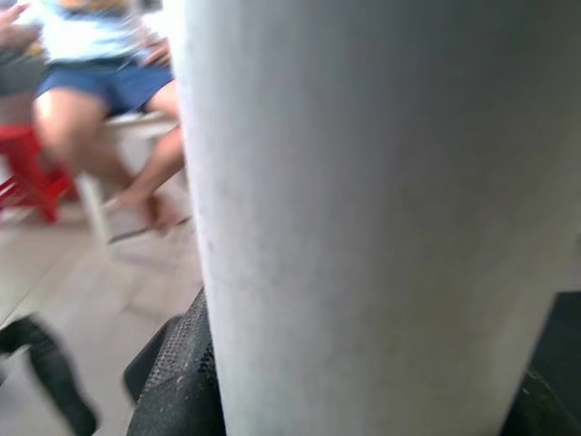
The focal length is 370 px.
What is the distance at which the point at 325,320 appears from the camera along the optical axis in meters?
0.054

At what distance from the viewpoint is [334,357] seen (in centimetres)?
5.6

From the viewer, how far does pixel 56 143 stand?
0.927 m

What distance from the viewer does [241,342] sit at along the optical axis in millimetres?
61

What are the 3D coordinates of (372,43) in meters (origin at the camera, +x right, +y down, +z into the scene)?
(0.009, -0.019, 0.040)

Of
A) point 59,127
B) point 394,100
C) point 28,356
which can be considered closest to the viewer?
point 394,100

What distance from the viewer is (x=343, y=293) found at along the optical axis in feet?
0.171

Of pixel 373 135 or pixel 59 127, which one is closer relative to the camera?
pixel 373 135

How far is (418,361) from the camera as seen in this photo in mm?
55

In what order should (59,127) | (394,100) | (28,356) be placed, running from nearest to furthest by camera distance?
(394,100)
(28,356)
(59,127)

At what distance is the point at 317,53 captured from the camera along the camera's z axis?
0.042 m

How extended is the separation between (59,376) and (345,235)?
22.4cm

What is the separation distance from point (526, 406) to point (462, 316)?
0.087 ft

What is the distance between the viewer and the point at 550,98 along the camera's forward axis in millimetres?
41

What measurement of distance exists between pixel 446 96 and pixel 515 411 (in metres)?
0.057

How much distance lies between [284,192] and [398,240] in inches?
0.64

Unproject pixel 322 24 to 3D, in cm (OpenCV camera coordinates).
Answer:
(0.4, -2.1, 4.0)

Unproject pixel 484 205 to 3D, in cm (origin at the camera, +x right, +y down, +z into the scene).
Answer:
(2.4, -0.1, 4.6)

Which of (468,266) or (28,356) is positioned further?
(28,356)

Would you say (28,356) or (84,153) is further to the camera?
(84,153)

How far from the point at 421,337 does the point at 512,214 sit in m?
0.021

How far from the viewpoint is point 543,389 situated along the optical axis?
62 mm

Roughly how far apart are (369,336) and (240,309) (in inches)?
0.81
